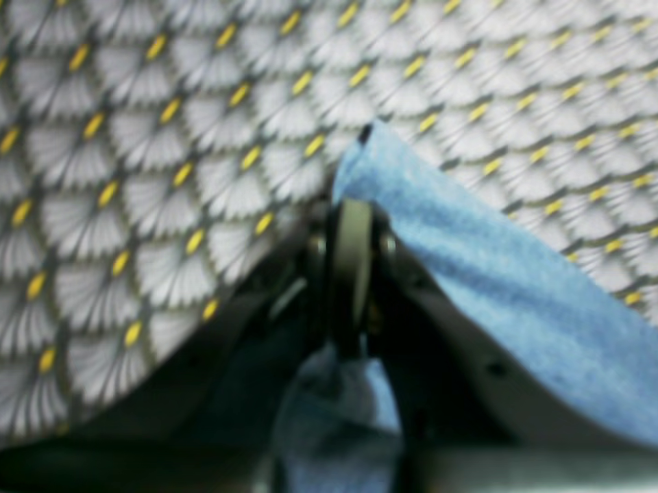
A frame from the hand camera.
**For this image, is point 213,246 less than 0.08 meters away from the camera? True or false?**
false

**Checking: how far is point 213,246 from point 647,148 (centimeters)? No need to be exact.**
Best guess: 22 centimeters.

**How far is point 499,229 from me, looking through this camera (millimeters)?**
That's 157 millimeters.

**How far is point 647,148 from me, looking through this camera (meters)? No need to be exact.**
Around 0.19 meters.

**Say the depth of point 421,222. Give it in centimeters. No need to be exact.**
15 centimeters, roughly.

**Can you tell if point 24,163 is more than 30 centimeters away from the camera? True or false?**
false

